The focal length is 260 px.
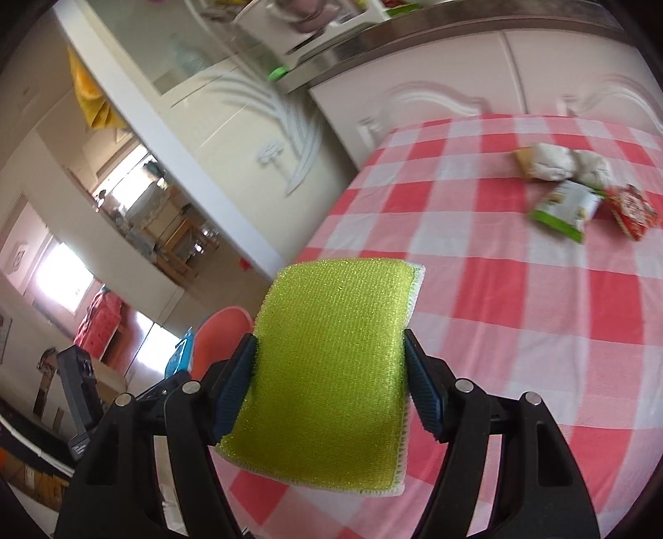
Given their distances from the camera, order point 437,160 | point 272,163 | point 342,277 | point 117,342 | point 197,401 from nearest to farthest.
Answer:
point 197,401
point 342,277
point 437,160
point 272,163
point 117,342

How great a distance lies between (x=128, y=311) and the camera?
313.8 cm

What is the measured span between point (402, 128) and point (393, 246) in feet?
1.000

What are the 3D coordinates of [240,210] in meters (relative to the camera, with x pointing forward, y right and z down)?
(0.488, -0.179, -0.123)

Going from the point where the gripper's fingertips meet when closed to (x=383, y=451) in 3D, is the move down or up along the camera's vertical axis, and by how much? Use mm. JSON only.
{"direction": "down", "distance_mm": 30}

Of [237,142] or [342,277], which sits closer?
[342,277]

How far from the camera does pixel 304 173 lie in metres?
0.574

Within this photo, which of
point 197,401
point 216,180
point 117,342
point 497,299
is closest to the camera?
point 197,401

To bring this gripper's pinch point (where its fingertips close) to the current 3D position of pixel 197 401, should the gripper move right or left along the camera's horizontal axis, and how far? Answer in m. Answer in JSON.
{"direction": "left", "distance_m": 0.043}

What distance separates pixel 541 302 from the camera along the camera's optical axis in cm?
13.1

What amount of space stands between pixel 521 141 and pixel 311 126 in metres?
0.484

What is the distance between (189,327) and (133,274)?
78.2cm

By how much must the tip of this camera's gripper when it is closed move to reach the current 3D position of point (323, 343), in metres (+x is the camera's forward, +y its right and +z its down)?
(-0.025, -0.003, -0.006)

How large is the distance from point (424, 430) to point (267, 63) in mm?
689

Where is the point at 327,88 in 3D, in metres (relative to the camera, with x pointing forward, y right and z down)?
(0.419, 0.001, -0.370)

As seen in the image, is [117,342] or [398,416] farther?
[117,342]

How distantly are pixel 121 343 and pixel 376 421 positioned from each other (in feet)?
12.593

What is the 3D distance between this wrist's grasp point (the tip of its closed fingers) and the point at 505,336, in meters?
0.119

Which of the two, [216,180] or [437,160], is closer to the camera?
[437,160]

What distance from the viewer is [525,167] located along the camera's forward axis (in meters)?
0.191

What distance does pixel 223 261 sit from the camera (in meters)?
2.025

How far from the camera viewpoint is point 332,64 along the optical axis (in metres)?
0.353

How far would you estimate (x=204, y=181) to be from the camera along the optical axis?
0.391m

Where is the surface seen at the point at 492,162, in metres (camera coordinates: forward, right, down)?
(0.235, 0.195, -0.128)

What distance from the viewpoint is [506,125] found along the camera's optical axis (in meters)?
0.258

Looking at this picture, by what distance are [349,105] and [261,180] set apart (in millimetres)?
247

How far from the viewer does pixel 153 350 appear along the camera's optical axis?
5.913 ft
